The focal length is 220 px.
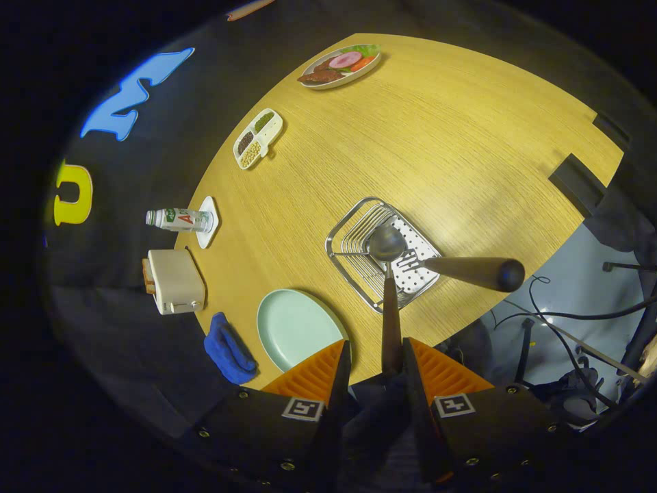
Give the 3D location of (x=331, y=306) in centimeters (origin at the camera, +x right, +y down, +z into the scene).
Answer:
(0.2, 10.4, 32.6)

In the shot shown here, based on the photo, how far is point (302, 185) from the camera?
0.382m

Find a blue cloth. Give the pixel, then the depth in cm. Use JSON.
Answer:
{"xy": [229, 349], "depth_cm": 42.5}

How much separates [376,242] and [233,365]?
45.3cm

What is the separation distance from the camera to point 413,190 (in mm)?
267

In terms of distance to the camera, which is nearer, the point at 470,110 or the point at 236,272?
the point at 470,110

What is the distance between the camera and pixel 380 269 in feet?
0.910

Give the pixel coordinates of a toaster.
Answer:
(175, 281)

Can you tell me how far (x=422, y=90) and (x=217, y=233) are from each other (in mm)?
596

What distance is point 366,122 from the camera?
0.317 meters

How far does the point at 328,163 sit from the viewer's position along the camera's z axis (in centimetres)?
35.4

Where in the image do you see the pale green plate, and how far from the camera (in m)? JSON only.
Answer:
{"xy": [295, 327], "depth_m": 0.358}

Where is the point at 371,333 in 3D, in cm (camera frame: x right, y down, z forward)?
(5.6, 14.1, 28.6)

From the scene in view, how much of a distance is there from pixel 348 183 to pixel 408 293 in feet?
0.676

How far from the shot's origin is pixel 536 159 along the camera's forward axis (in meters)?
0.163

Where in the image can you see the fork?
(466, 269)

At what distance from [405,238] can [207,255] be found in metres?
0.551

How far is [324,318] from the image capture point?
0.323 metres

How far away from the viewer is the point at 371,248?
0.906 feet

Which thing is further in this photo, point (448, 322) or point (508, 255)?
point (448, 322)

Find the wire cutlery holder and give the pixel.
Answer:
(419, 248)

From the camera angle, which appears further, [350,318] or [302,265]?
[302,265]
